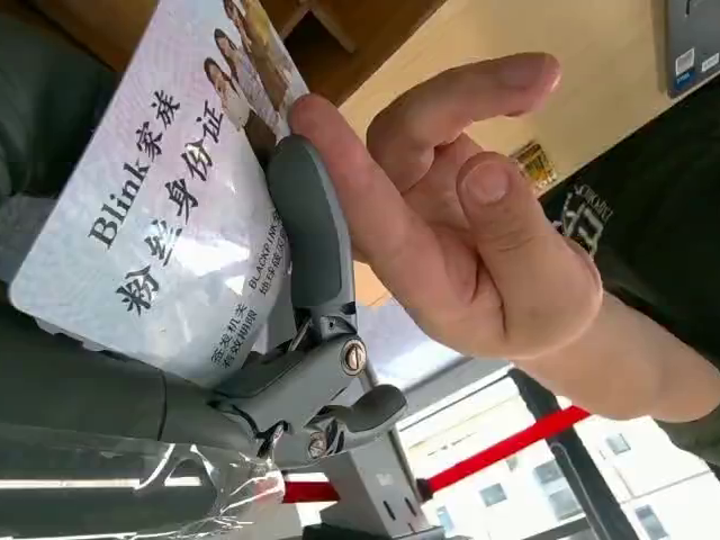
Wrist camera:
Q1. Could you estimate how far pixel (502, 386) is from the camera? Reply in plain English.
A1. In this image, the depth of pixel (502, 386) is roughly 3.45 m.

Q2. How do pixel (630, 113) and pixel (595, 439) compare, which is closer to the camera? Reply in plain English.
A2. Of pixel (595, 439) and pixel (630, 113), the one nearer the lens is pixel (630, 113).

Q3. how far between pixel (513, 397) and pixel (595, 439)
Reply in plain English.
A3. From pixel (513, 397) to pixel (595, 439) it is 0.54 m.

Q4. Which is further off, pixel (639, 209) or pixel (631, 464)? Reply in plain English.
A4. Of pixel (639, 209) and pixel (631, 464), the one farther from the camera is pixel (631, 464).

Q5. Hey, which is nearer the camera, pixel (513, 397) or pixel (651, 210)? Reply in plain English.
A5. The nearer to the camera, of pixel (513, 397) and pixel (651, 210), is pixel (651, 210).

